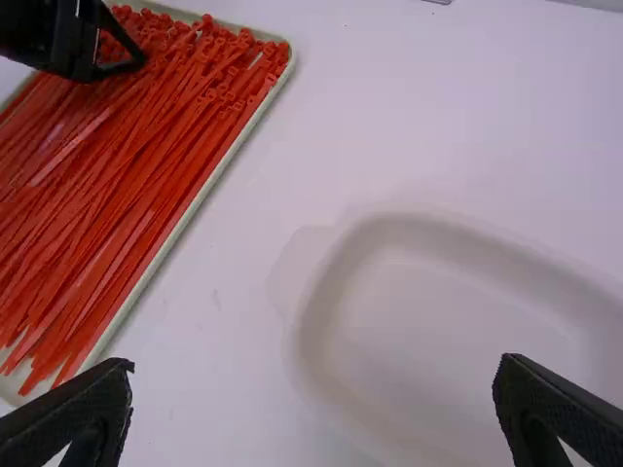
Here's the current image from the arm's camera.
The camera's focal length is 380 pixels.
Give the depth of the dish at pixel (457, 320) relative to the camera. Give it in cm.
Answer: 24.7 centimeters
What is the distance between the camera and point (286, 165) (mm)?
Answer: 319 millimeters
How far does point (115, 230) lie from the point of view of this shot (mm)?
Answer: 305 millimeters
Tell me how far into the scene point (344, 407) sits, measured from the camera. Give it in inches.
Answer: 8.9 inches
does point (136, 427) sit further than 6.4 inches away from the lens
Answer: Yes
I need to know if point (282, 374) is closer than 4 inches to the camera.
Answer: No
